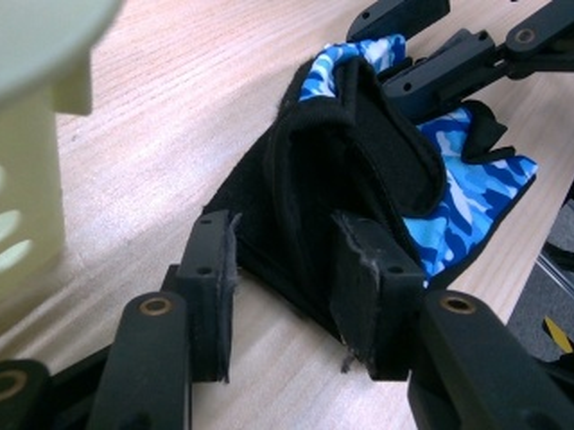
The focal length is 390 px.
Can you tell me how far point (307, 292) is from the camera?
0.104 metres

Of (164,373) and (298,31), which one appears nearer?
(164,373)

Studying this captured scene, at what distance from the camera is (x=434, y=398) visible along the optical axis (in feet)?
0.218

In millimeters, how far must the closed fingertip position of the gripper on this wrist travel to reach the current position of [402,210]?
42

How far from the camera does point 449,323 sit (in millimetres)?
63

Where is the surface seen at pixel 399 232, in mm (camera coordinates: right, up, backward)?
(30, -5, -107)

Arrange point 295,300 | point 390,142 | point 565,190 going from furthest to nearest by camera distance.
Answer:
point 565,190 > point 390,142 > point 295,300

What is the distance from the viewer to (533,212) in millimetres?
182

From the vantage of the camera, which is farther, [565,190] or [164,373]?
[565,190]

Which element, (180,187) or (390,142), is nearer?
(180,187)

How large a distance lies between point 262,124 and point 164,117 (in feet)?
0.114

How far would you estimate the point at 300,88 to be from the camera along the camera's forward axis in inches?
5.47

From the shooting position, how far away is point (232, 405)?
0.098 metres

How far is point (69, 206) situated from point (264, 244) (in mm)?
54

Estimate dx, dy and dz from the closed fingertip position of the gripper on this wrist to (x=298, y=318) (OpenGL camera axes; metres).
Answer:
(0.004, -0.023, -0.002)

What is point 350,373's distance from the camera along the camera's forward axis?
0.379ft

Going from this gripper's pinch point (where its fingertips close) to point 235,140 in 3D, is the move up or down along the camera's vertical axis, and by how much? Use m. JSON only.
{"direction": "up", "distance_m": 0.033}

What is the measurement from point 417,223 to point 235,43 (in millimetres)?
95

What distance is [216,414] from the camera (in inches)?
3.78

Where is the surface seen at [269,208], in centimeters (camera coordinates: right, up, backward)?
(-0.5, 0.2, -10.4)

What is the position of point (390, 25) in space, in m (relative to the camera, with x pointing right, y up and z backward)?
(0.041, 0.075, -0.158)

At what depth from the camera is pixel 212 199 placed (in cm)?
11.5

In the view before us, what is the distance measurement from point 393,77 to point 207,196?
0.280ft

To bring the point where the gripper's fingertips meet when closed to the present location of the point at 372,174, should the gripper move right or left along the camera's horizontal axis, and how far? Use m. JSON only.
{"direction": "right", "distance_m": 0.023}

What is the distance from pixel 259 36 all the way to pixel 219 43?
0.74 inches

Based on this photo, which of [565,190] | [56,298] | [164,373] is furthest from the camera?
[565,190]

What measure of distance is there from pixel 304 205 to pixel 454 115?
9.1 centimetres
